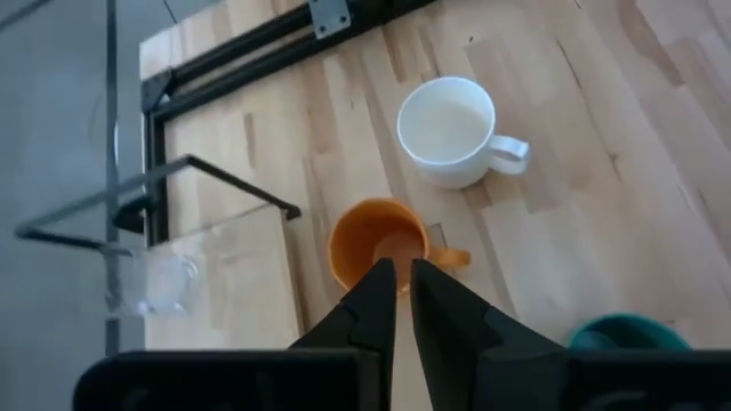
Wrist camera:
Input: Find the distance between the orange ceramic mug at (383,244) and pixel (627,154).
Options: 51.6 cm | 36.3 cm | 25.5 cm
Output: 25.5 cm
Input: How far does the camera sit from the orange ceramic mug at (383,244)?
Options: 68.2 cm | 117.9 cm | 203.9 cm | 39.5 cm
Output: 39.5 cm
Input: I'd like the distance from the camera to pixel (91,17).
Options: 145.9 cm | 93.8 cm | 227.0 cm | 60.3 cm
Output: 227.0 cm
Input: Please compute the straight-line distance between pixel (586,153) and pixel (91,17).
Options: 165.9 cm | 294.1 cm | 521.3 cm | 924.1 cm
Output: 294.1 cm
Input: how far is it pixel (118,34) to pixel (491,296)
Options: 523.3 cm | 131.9 cm | 262.8 cm
Output: 262.8 cm
